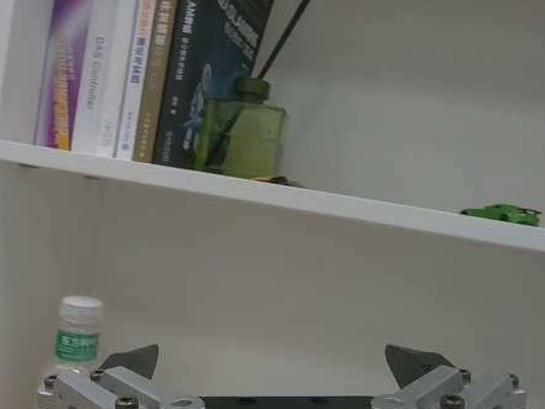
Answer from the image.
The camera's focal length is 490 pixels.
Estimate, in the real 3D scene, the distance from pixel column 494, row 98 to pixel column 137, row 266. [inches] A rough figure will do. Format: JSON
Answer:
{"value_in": 20}
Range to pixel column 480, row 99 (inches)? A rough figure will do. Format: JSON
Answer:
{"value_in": 25}
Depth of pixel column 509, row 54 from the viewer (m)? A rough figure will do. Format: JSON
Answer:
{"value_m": 0.63}
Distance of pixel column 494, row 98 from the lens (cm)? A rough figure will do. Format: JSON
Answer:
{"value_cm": 63}
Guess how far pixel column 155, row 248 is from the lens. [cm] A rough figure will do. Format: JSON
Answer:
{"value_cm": 67}
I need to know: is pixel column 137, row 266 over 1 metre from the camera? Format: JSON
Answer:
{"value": false}
